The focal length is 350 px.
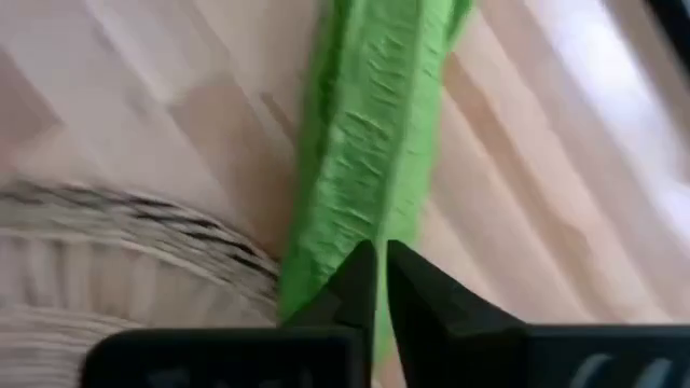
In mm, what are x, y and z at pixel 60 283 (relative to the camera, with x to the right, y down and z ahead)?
(-147, 46, 175)

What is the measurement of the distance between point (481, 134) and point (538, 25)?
0.077 meters

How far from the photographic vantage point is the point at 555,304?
22.4 centimetres

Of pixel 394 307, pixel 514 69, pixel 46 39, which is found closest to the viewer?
pixel 394 307

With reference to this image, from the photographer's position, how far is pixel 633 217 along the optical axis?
231mm

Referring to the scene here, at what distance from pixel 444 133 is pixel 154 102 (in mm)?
160

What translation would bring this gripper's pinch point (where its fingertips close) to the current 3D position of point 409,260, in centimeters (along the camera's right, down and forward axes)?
(0.4, -0.2, -2.1)

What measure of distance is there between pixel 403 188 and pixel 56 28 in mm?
188

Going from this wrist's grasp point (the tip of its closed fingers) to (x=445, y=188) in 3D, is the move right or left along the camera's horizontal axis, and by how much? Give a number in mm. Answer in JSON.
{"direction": "right", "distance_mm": 46}

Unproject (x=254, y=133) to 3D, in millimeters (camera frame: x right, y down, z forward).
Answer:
(-52, -33, 187)

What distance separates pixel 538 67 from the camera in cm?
21.6

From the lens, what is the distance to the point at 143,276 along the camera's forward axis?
0.181 m

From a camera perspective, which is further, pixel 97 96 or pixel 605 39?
pixel 605 39

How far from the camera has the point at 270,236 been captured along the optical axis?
19.1cm

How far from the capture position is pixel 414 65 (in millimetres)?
153

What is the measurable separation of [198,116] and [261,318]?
0.372ft

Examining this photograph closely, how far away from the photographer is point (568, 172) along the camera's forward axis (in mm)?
222

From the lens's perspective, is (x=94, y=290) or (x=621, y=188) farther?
(x=621, y=188)

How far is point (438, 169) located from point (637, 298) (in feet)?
0.547

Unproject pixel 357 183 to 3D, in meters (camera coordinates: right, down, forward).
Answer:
(0.002, -0.004, 0.153)

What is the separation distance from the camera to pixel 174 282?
0.183 metres

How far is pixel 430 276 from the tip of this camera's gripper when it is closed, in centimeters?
3.2

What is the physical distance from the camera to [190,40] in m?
0.183

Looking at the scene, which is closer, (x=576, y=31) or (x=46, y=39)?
(x=46, y=39)

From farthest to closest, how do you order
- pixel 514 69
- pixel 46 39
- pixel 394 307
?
pixel 514 69 → pixel 46 39 → pixel 394 307

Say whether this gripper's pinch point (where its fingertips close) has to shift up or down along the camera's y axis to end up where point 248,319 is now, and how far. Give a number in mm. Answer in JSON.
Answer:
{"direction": "down", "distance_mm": 50}

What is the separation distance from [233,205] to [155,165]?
44 mm
